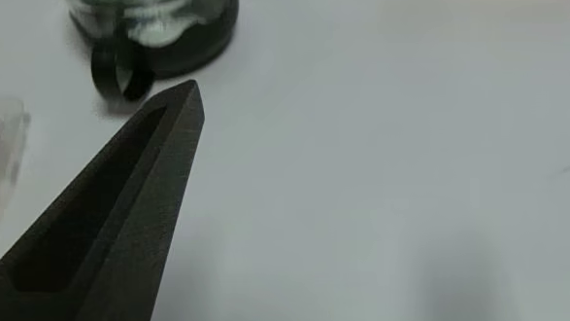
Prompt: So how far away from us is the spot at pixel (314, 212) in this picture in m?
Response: 0.256m

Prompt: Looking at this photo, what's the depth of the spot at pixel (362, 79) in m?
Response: 0.299m

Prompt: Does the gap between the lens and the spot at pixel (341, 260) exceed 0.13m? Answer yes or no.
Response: yes

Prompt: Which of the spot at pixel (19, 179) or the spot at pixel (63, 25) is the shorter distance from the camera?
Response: the spot at pixel (19, 179)

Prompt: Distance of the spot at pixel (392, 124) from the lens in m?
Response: 0.280m

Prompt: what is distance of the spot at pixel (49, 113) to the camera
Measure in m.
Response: 0.302m

